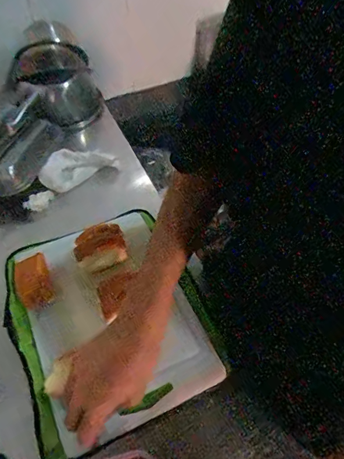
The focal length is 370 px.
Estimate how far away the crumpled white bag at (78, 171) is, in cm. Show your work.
Edge pixels: (44, 186), (112, 154)
True size ≈ 16.2 cm
Apparent size = √((112 − 44)² + (186 − 154)²) = 75 px
Depth = focal length × true size / apparent size = 370 × 16.2 / 75 = 79.9 cm
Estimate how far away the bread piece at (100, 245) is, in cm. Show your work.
Edge pixels: (74, 255), (124, 240)
True size ≈ 9.1 cm
Apparent size = √((124 − 74)² + (255 − 240)²) = 52 px
Depth = focal length × true size / apparent size = 370 × 9.1 / 52 = 64.8 cm
